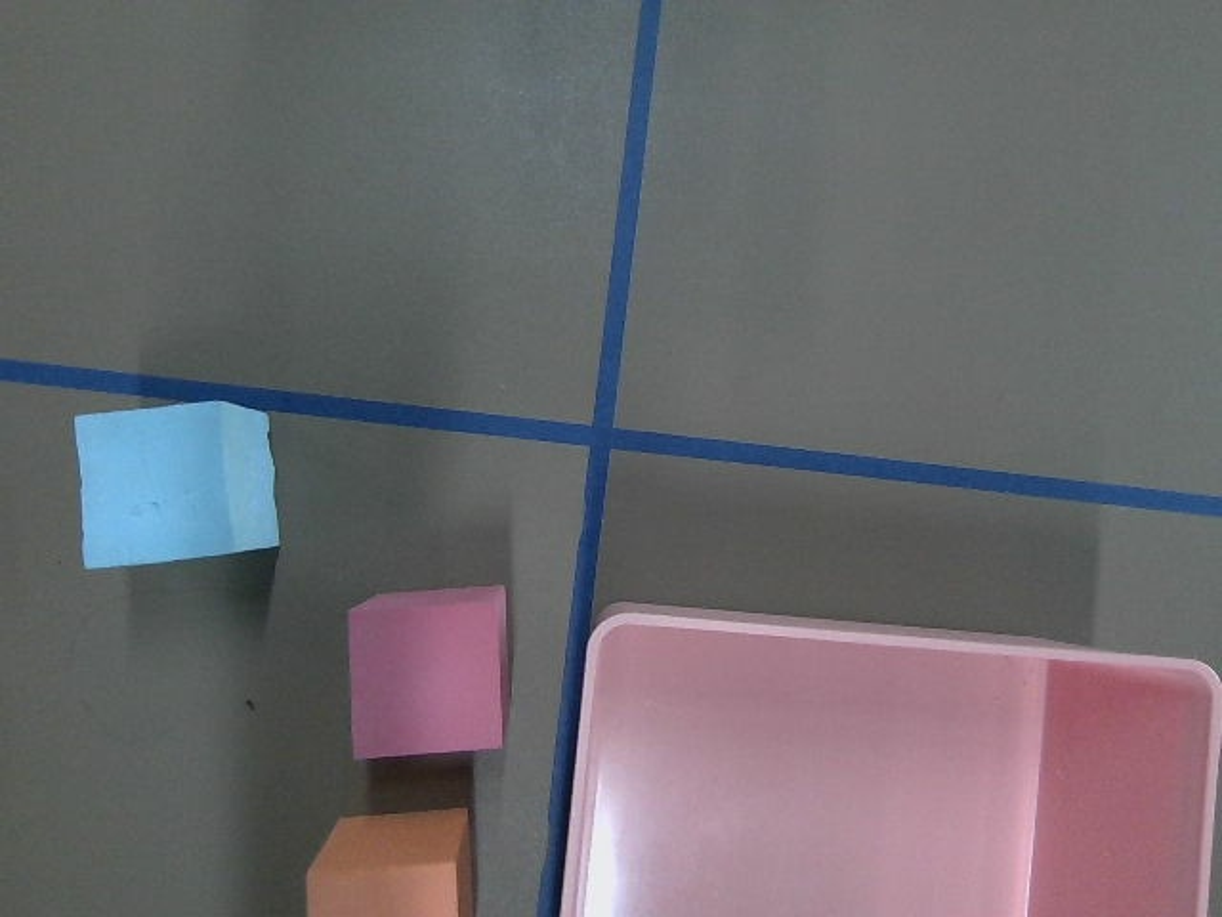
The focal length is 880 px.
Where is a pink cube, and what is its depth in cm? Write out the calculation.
Location: (426, 650)
Opposite edges: (350, 675), (506, 669)
Size in pixels = √((506 - 350)² + (675 - 669)²) = 156 px
True size ≈ 6.2 cm
Depth = focal length · true size / size in pixels = 880 · 6.2 / 156 = 35.0 cm
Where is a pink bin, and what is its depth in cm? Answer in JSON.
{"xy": [778, 765], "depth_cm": 42.6}
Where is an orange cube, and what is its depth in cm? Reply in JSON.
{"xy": [384, 864], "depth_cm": 35.3}
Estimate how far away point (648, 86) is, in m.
0.429
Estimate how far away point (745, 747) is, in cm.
42.5
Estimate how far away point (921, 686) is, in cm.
43.3
